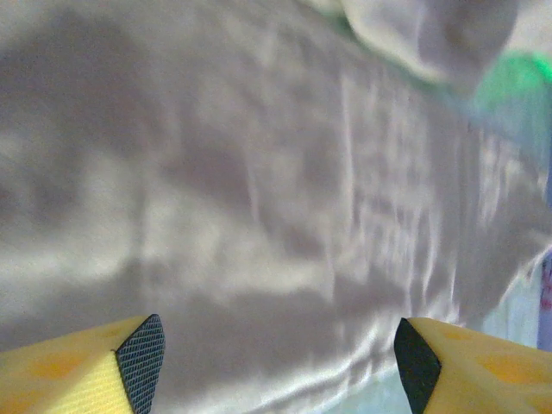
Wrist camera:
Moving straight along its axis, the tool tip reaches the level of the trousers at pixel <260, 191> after 4 in.
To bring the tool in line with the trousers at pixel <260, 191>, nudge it left.
